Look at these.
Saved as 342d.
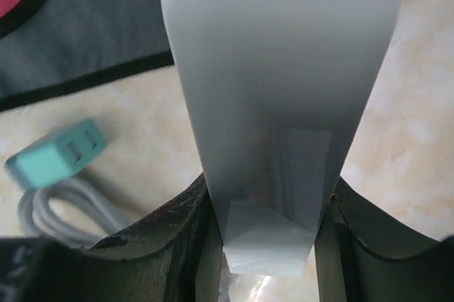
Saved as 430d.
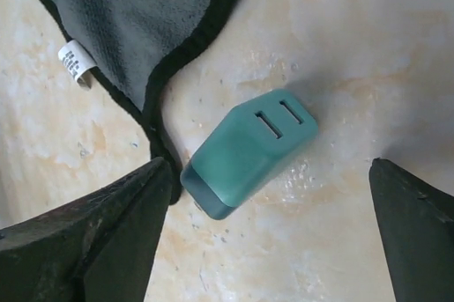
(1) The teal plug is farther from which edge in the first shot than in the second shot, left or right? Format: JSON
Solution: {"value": "right"}
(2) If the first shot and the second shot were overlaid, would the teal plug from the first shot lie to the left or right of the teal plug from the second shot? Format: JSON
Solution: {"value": "left"}
